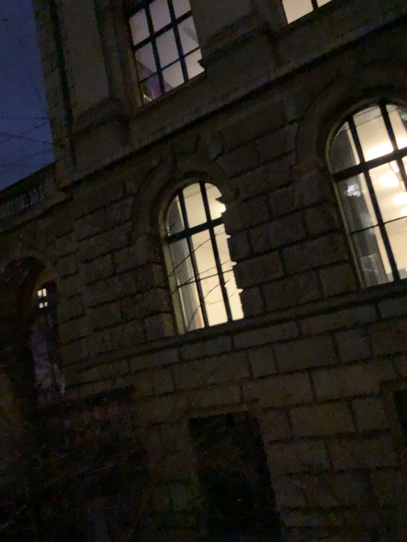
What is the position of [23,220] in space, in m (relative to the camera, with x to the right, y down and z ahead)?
(-0.50, -0.13, 1.27)

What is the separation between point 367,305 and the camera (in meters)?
0.73

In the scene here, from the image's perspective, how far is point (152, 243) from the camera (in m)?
1.12

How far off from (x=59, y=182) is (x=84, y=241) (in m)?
0.19

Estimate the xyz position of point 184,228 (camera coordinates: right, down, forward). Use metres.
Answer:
(-0.04, -0.09, 1.10)

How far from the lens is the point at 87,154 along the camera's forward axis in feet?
3.81

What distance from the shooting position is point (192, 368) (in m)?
1.66

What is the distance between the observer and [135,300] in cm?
123

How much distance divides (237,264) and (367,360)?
1.28 feet

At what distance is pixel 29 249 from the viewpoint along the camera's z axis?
1.42 metres

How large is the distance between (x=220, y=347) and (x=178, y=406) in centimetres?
38

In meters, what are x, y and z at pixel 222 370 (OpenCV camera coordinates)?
(0.06, 0.33, 1.44)

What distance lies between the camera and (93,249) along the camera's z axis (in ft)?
4.44

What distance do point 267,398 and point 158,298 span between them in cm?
46

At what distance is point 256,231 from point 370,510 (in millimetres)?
1261

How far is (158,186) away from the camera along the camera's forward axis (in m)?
1.02

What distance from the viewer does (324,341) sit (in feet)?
3.05
